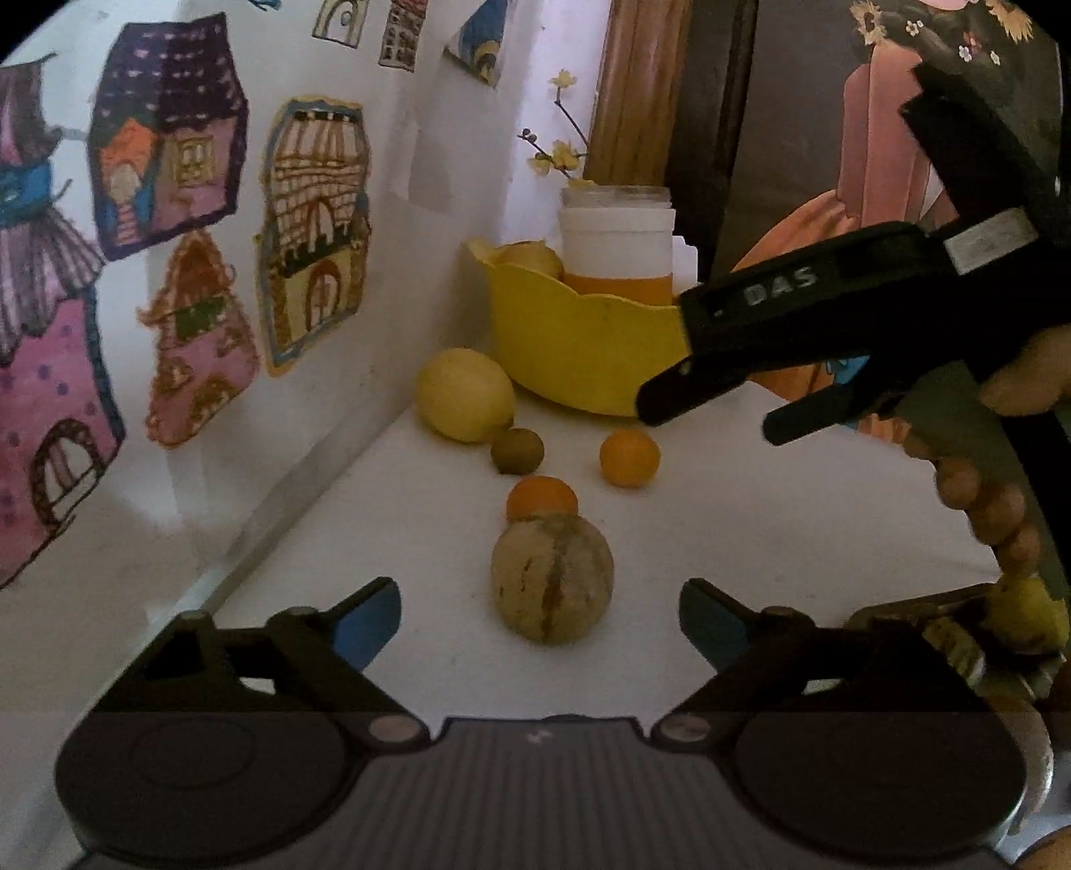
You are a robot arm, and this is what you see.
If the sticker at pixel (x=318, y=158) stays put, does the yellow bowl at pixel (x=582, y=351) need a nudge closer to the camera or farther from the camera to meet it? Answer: closer
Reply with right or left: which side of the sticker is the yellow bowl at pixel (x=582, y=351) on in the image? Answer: right
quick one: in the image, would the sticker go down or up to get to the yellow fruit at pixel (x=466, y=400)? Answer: down
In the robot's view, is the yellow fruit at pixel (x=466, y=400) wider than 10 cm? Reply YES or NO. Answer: NO
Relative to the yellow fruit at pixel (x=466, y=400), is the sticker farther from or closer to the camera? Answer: closer
